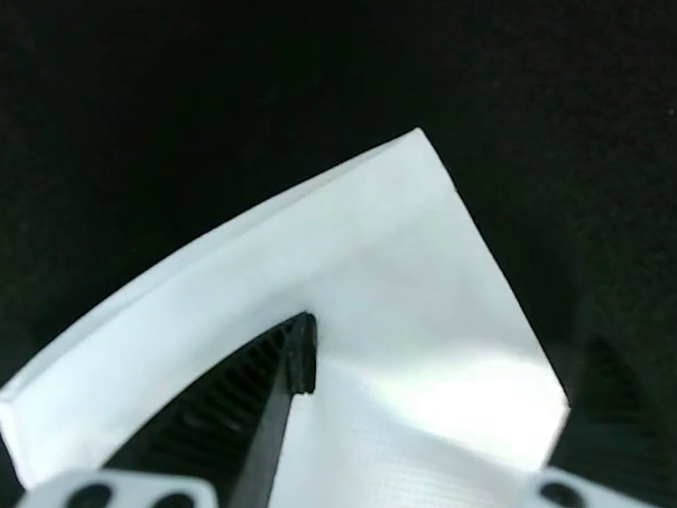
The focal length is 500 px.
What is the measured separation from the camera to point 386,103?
5.01 inches

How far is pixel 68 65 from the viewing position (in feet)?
0.402

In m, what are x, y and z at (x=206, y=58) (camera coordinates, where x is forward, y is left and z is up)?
(0.123, 0.032, 0.047)

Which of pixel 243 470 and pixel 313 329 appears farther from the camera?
pixel 313 329

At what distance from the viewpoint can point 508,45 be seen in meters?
0.126

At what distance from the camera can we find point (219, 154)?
0.128 meters

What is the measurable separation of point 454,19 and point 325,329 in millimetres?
85

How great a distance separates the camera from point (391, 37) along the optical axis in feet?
0.408

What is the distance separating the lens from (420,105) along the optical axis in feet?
0.418

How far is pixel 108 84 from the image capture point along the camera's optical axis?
0.123 meters

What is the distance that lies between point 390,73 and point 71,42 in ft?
0.253

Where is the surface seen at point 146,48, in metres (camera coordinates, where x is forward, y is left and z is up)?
(0.123, 0.046, 0.049)

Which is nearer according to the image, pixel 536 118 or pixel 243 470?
pixel 243 470

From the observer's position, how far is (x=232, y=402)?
99 millimetres

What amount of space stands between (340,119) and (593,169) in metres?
0.066

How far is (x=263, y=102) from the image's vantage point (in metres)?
0.126

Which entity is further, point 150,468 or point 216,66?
point 216,66

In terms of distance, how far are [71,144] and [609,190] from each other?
135mm

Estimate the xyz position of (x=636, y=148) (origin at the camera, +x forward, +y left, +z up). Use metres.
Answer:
(0.129, -0.076, 0.027)
